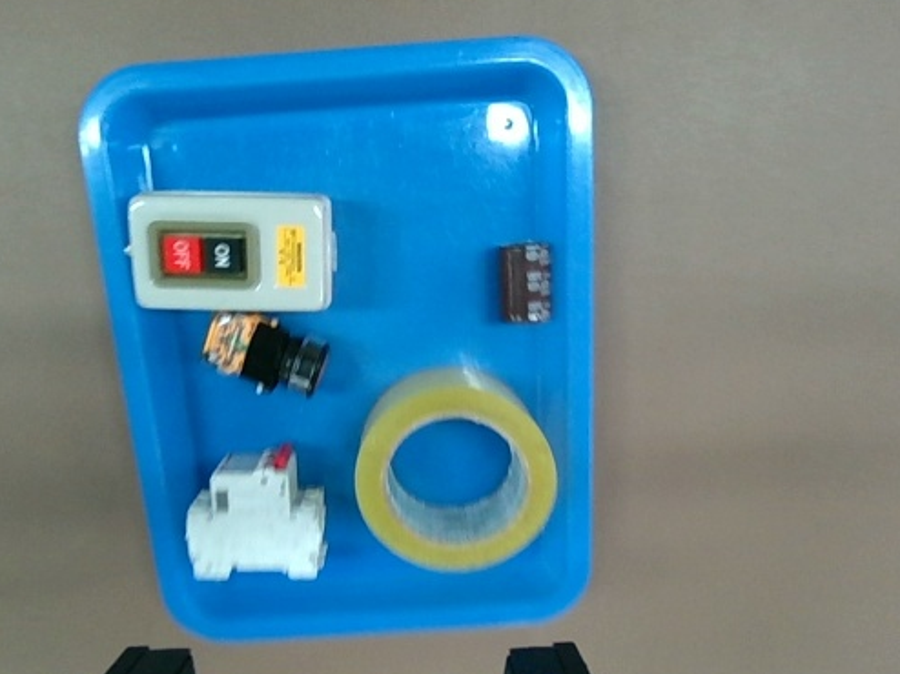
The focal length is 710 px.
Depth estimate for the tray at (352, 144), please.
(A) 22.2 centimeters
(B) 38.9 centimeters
B
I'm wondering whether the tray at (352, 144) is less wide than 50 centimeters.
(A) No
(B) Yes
B
